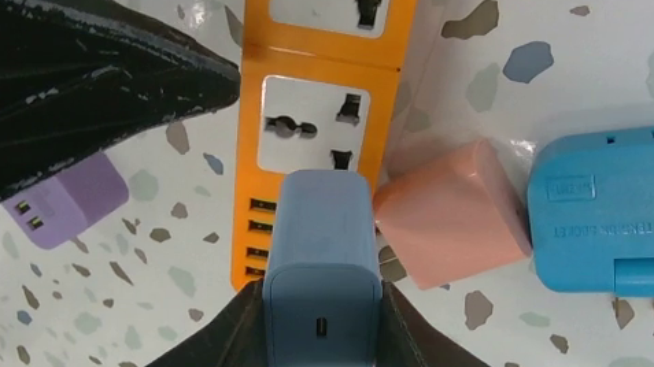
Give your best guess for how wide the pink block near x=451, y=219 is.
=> 1.9 in
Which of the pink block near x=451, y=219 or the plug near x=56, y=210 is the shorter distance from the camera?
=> the pink block
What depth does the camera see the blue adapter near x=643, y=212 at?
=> 6.6 in
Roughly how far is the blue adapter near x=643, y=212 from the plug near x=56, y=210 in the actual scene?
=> 9.5 in
